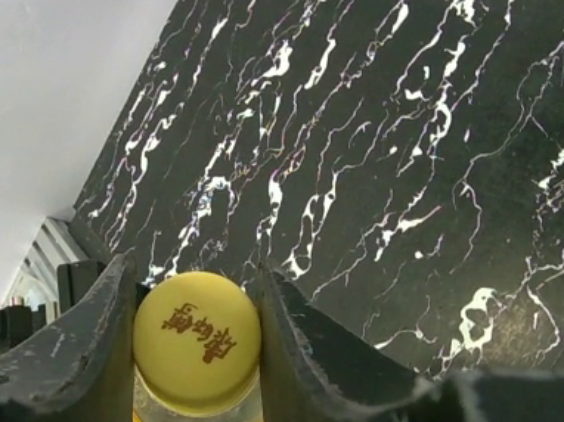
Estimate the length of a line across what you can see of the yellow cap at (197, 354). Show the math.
Actual size ~ 3.0 cm
Edges: (197, 272), (197, 415)
Apparent size = 415 - 272 = 143 px
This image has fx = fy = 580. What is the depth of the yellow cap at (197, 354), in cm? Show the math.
Distance from the camera = focal length * actual size / apparent size = 580 * 3.0 / 143 = 12.2 cm
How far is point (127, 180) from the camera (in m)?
0.730
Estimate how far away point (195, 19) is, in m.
0.720
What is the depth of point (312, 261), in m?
0.496
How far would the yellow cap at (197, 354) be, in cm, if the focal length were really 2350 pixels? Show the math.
Distance from the camera = focal length * actual size / apparent size = 2350 * 3.0 / 143 = 49.3 cm
